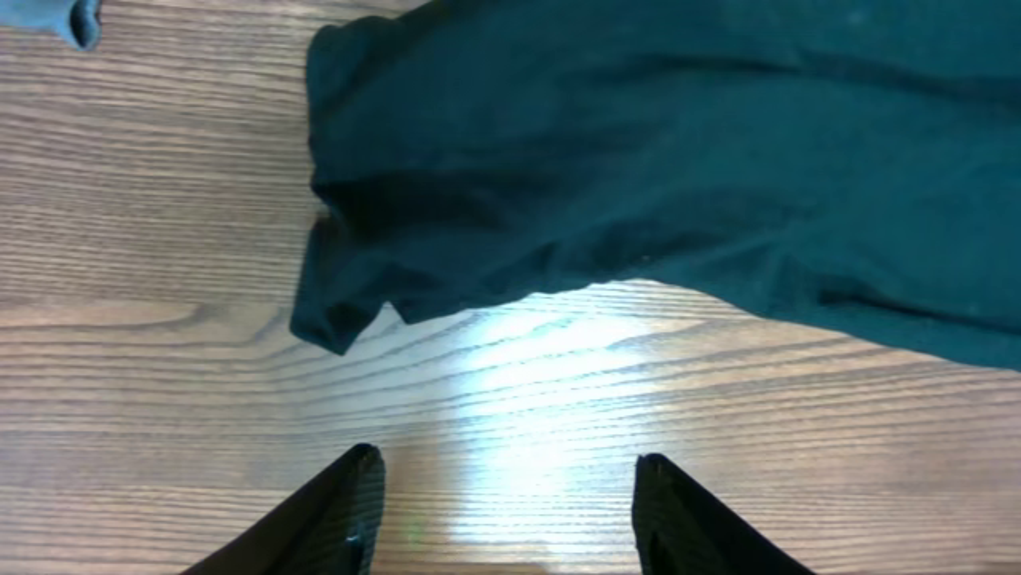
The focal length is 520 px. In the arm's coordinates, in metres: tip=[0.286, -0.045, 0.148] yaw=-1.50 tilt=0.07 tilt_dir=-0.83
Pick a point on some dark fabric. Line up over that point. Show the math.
Dark fabric: at (753, 152)
Spot straight below the gripper: (493, 225)
Offset right in the picture ~ 0.117 m
Offset up in the picture ~ 0.033 m
Picture right, in the arm's axes = (cos(yaw), sin(yaw)) = (cos(-1.50), sin(-1.50)) = (0.071, -0.997)
Picture up, in the arm's axes = (-sin(yaw), cos(yaw)) = (0.997, 0.071)
Move = offset right * picture right + offset up * picture up = 0.117 * (0.071, -0.997) + 0.033 * (0.997, 0.071) = (0.041, -0.114) m
New position = tip + move = (0.286, -0.045) + (0.041, -0.114) = (0.327, -0.159) m
Distance to move = sqrt(0.041**2 + (-0.114)**2) = 0.121 m
Lined up before moving (within 0.02 m)? 0.121 >= 0.02, so no
